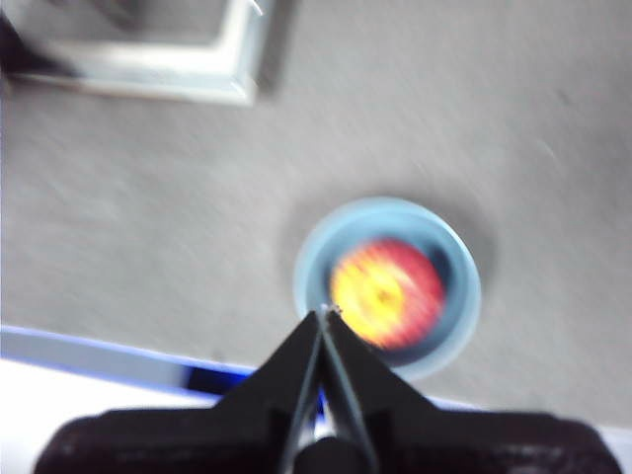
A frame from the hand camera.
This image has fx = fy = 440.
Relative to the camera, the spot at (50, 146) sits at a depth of 457 millimeters.
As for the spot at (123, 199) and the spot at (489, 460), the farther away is the spot at (123, 199).
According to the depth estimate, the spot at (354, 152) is 391 millimeters from the camera.
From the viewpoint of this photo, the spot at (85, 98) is 459 millimeters away.
